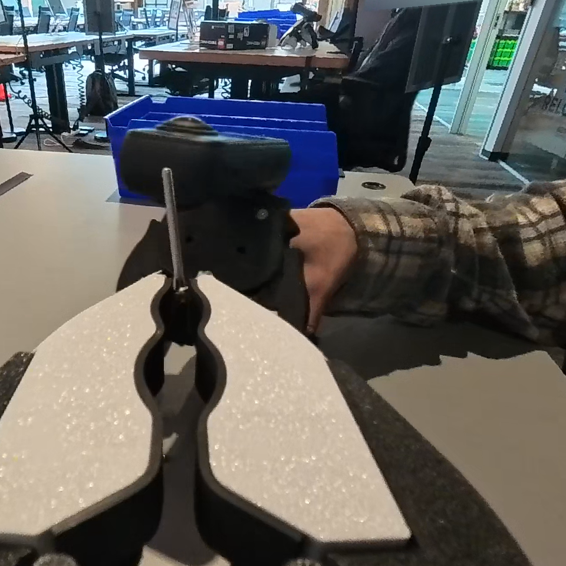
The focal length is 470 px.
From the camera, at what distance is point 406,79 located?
194.8cm

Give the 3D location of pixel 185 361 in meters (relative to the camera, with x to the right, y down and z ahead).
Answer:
(-0.073, 0.057, 0.330)

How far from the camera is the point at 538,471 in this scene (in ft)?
0.96

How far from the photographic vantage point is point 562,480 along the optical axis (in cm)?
29.2

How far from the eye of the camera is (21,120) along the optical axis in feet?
13.26

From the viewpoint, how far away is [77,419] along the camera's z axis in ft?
0.24

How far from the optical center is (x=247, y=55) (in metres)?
1.73

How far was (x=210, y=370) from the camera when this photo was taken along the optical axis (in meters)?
0.10

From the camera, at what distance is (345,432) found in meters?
0.08

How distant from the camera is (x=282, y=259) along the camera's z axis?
0.25 m
